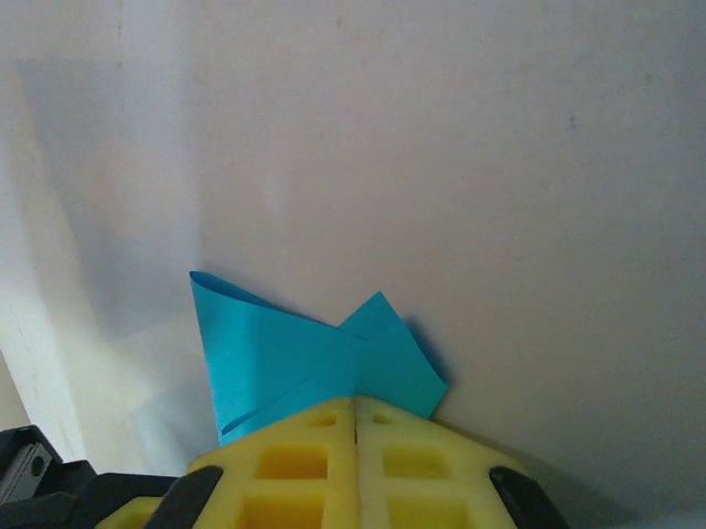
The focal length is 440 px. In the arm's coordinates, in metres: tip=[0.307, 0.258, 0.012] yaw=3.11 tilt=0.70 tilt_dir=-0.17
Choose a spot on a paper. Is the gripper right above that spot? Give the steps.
Paper: at (278, 363)
Going straight down, the gripper lands at: (362, 414)
Error right in the picture ≈ -0.026 m
Error up in the picture ≈ 0.003 m
Picture right, in the arm's axes = (cos(yaw), sin(yaw)) = (cos(3.11), sin(3.11)) = (-1.000, 0.032)
Picture up, in the arm's axes = (-sin(yaw), cos(yaw)) = (-0.032, -1.000)
Move = error right × picture right + error up × picture up = -0.026 × (-1.000, 0.032) + 0.003 × (-0.032, -1.000) = (0.026, -0.004) m
New position = tip + move = (0.307, 0.258) + (0.026, -0.004) = (0.333, 0.254) m
Distance to move = √(0.026² + (-0.004)²) = 0.026 m
Lined up (within 0.02 m)? 0.026 ≥ 0.02, so no
